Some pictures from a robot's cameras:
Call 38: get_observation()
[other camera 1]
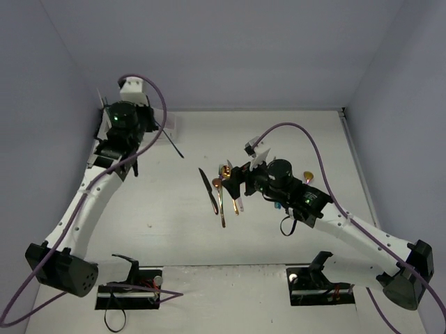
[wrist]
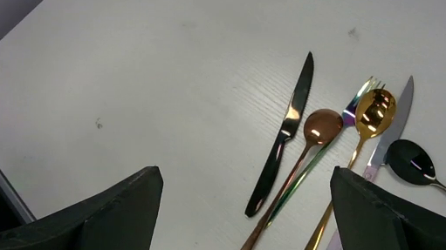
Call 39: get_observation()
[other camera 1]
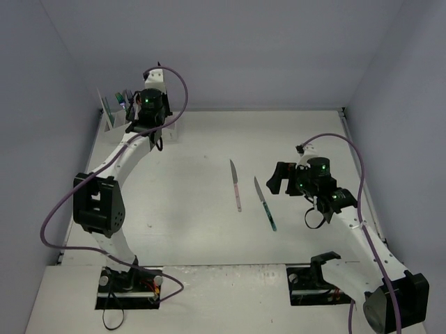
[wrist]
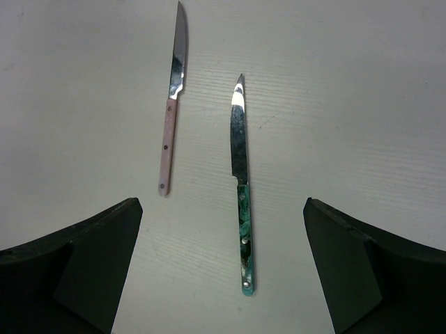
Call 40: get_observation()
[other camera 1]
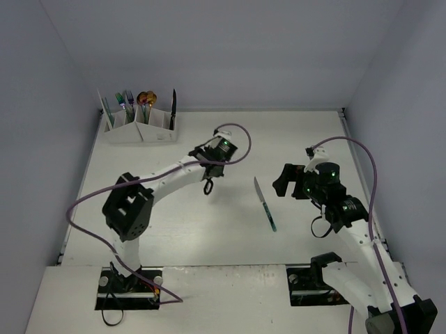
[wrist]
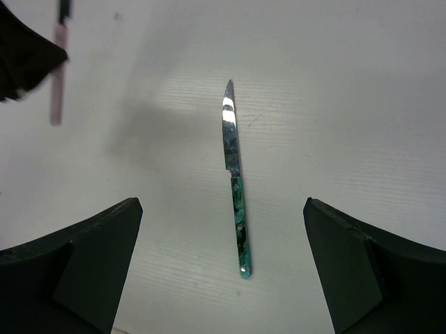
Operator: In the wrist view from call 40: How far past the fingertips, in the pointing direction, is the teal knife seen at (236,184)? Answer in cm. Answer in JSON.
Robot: {"value_cm": 11.1}
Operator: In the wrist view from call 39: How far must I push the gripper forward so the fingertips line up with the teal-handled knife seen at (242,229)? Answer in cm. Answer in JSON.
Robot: {"value_cm": 5.5}
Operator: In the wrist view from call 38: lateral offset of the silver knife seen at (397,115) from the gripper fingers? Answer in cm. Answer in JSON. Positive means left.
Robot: {"left_cm": -16.8}
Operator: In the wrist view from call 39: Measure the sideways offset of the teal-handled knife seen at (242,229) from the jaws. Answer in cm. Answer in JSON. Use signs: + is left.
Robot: {"left_cm": -2.3}
